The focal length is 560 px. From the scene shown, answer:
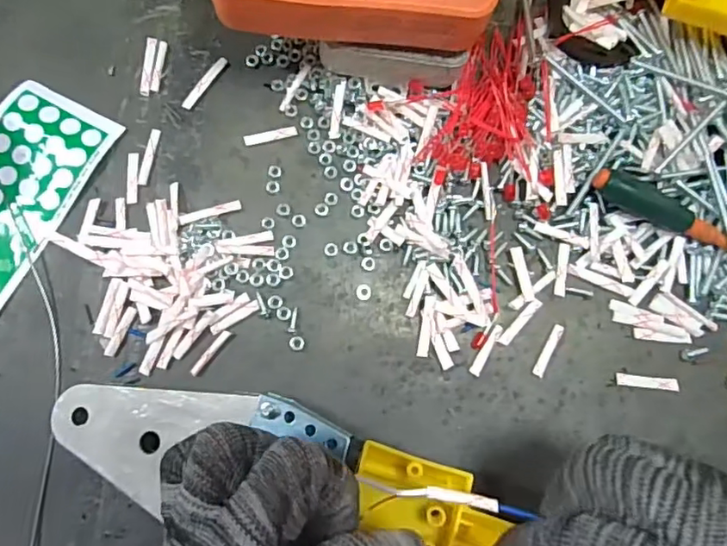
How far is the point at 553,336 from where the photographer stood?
290 mm

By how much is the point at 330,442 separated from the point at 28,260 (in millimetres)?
178

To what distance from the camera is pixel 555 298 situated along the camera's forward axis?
0.966ft

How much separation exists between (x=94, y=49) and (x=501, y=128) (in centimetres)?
23.0

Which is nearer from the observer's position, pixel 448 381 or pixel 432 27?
pixel 432 27

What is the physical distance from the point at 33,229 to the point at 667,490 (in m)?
0.297

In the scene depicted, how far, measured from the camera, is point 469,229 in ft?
0.973

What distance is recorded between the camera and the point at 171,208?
284 millimetres

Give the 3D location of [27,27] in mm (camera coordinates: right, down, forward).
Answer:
(-191, -140, 303)

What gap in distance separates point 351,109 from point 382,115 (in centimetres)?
1.7

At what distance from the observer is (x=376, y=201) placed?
0.290 meters

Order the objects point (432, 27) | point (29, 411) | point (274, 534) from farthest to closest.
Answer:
point (29, 411) → point (432, 27) → point (274, 534)

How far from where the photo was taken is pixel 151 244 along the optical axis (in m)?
0.280

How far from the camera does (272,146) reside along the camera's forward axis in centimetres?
29.8

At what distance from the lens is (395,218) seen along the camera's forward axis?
29.1cm

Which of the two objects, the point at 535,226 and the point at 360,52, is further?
the point at 535,226

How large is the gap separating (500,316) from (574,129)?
10.9 cm

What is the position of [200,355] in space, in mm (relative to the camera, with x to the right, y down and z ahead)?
(-80, 40, 276)

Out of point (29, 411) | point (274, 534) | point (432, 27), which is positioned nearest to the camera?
point (274, 534)

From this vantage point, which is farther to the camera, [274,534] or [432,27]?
[432,27]

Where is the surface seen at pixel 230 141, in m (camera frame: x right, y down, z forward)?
(-0.072, -0.072, 0.297)

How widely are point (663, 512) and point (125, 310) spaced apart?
0.780 ft

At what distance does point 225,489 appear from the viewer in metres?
0.195
